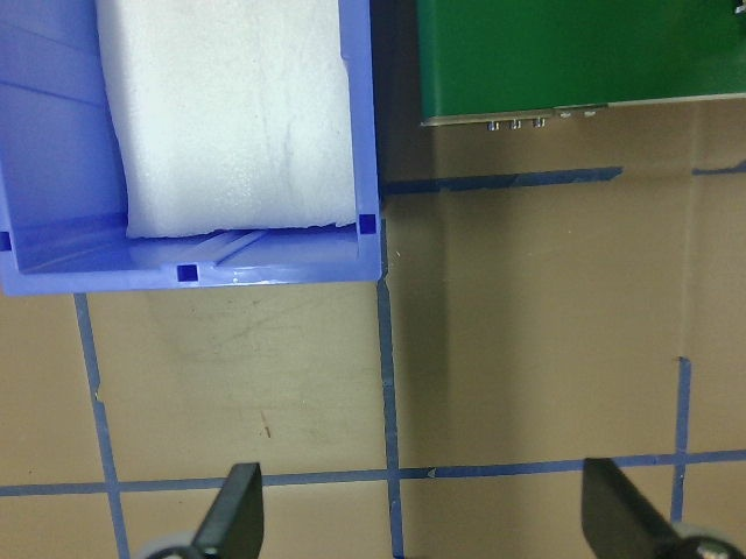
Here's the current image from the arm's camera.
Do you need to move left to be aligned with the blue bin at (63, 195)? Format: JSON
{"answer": true}
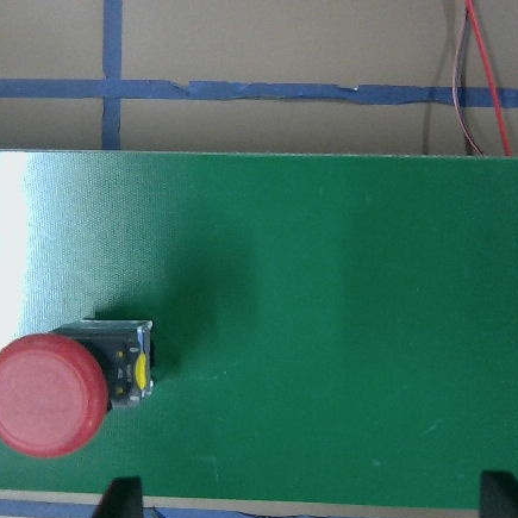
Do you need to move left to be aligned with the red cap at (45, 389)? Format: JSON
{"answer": true}
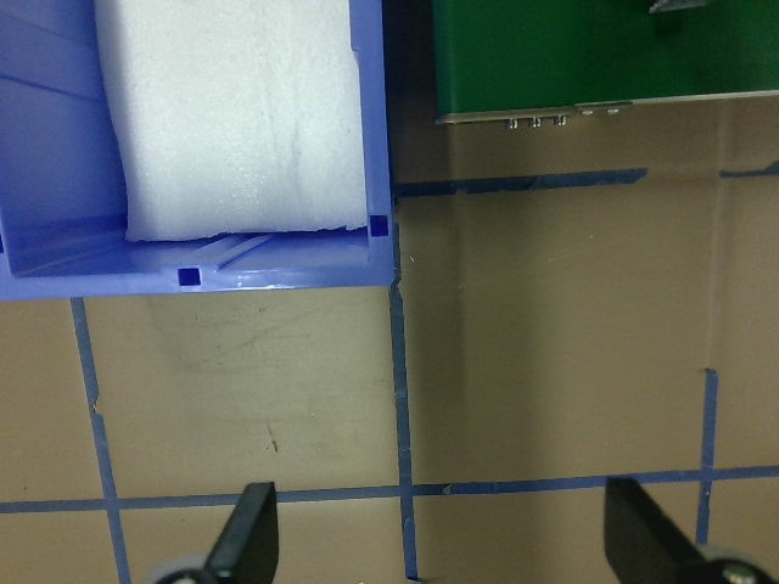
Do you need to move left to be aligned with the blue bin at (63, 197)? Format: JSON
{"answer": true}
